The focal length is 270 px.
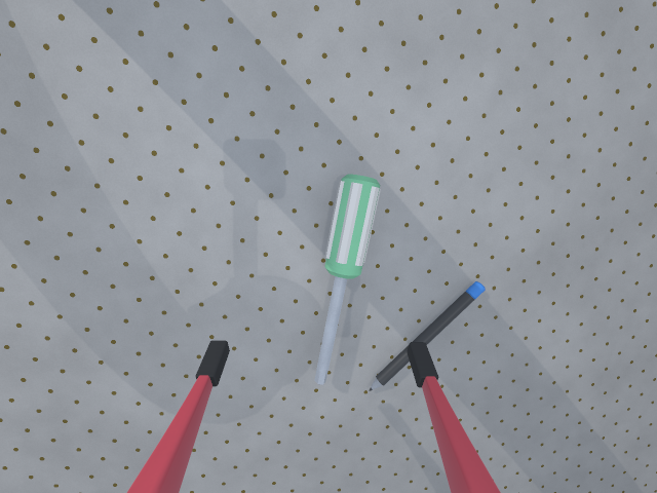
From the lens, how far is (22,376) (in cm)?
18.2

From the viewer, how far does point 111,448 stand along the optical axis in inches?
7.88

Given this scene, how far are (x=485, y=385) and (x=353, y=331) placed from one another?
5.01 inches

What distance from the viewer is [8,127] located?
0.506 ft

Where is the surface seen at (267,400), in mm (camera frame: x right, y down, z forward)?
(-47, 117, 207)

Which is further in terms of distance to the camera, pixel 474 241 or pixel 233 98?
pixel 474 241

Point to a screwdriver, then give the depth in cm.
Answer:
[346, 251], 16.4 cm

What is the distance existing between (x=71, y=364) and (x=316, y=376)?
0.167 metres

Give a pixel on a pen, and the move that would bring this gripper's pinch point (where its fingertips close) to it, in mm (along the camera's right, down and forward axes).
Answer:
[429,333], offset (80, 23, 90)

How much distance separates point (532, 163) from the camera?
0.195 meters

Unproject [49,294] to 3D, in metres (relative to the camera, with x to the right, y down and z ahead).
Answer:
(-0.179, 0.031, 0.174)

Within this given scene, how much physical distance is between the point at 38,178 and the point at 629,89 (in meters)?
0.393

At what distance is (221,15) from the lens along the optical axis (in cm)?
15.5

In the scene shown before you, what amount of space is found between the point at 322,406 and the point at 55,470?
20.0 cm

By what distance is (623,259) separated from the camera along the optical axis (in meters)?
0.220

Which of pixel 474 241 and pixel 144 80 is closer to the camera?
pixel 144 80

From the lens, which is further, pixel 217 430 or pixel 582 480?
pixel 582 480

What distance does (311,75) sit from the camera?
0.167m

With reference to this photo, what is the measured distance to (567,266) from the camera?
215 millimetres
